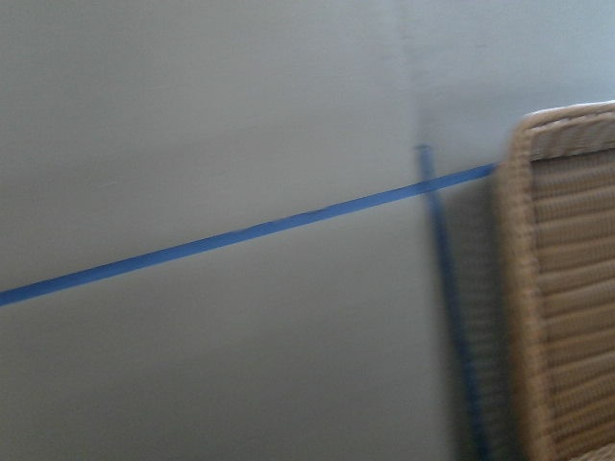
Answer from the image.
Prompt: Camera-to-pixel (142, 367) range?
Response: Roughly 34.7 cm from the viewpoint.

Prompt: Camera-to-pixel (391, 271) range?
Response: That's 38.5 cm.

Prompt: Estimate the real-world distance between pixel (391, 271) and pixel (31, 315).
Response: The distance is about 28.4 cm.

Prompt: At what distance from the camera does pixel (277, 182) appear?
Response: 37.0 cm from the camera.

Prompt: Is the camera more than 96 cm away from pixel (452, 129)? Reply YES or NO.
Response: NO

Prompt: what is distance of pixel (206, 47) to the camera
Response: Approximately 35.7 cm.

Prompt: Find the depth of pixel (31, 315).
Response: Roughly 33.1 cm from the viewpoint.

